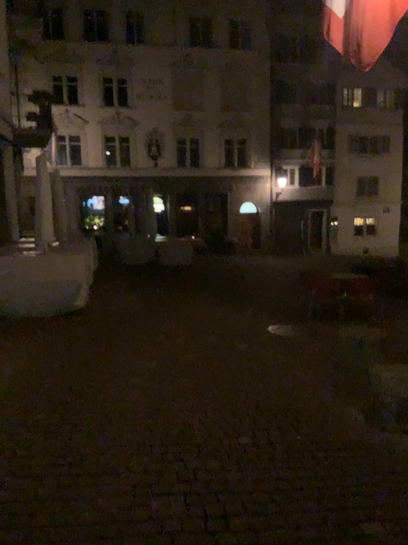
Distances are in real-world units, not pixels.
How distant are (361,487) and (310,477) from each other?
29 cm

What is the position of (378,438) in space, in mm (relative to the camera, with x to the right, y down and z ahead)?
(1217, 1193, 3170)

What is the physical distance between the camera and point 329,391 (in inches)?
161

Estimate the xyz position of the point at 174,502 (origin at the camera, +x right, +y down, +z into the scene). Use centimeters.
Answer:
(-15, 124, 241)

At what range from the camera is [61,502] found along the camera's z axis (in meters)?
2.39

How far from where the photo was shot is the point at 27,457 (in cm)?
281

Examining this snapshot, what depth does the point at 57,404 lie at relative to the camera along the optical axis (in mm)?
3600

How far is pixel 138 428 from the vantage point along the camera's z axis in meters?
3.25

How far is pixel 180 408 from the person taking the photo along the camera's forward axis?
3.62 meters

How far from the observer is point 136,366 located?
181 inches

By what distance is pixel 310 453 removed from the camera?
2979 millimetres

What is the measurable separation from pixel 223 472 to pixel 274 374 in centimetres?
192

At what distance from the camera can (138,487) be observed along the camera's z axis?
8.31 ft

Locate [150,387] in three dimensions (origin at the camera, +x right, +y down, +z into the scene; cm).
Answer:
(-46, 107, 405)
